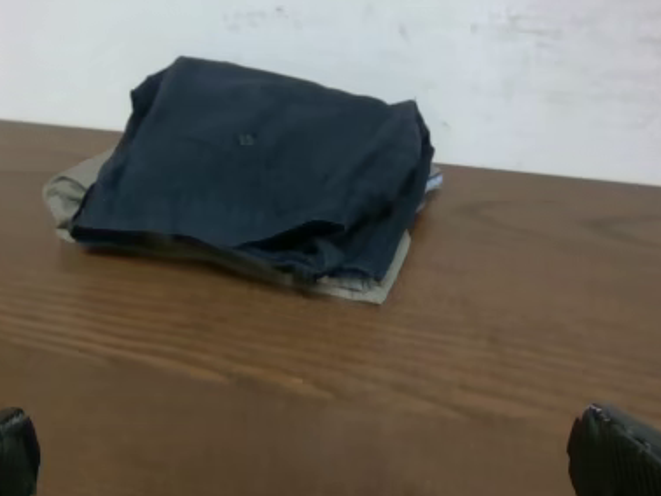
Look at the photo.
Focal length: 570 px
**Question:** Give me the range from the camera to the garment at [299, 158]. Round it.
**Answer:** 17 in from the camera.

